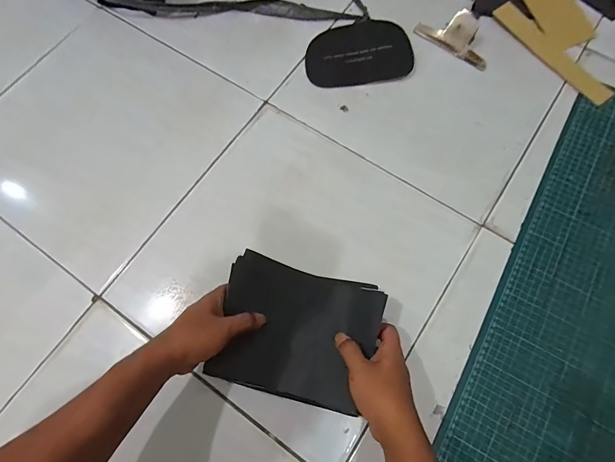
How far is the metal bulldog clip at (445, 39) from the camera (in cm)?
61.6
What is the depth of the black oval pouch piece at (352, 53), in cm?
62.8
